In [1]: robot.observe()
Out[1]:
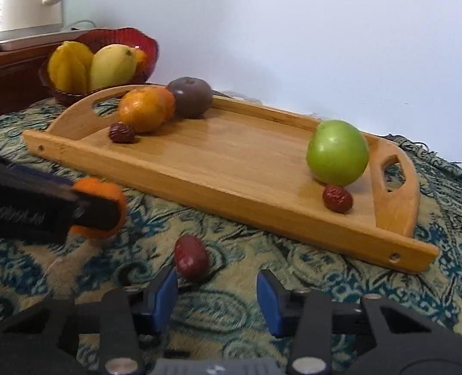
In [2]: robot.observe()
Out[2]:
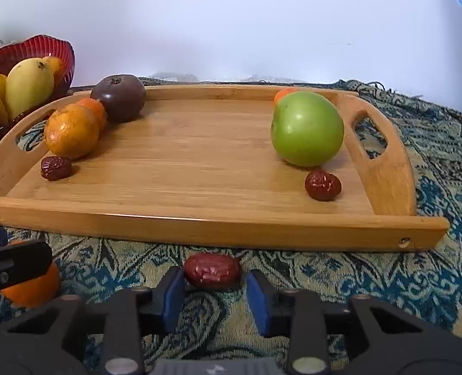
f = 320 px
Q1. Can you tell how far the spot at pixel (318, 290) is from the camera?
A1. around 6.6 inches

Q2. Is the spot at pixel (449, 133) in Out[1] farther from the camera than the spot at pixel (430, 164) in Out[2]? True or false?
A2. true

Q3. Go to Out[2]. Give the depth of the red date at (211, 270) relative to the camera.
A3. around 6.2 inches

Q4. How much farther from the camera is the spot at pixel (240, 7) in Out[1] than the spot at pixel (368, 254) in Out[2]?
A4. 15.7 inches

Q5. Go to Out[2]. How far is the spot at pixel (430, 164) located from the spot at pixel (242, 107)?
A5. around 8.6 inches

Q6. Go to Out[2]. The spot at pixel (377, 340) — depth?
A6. around 2.5 inches

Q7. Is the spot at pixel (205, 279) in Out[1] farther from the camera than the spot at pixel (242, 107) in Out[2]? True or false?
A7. false

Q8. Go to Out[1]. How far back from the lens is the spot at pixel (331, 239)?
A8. around 8.3 inches

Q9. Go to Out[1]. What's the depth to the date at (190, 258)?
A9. around 7.0 inches

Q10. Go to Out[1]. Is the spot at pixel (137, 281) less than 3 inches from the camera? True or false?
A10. false

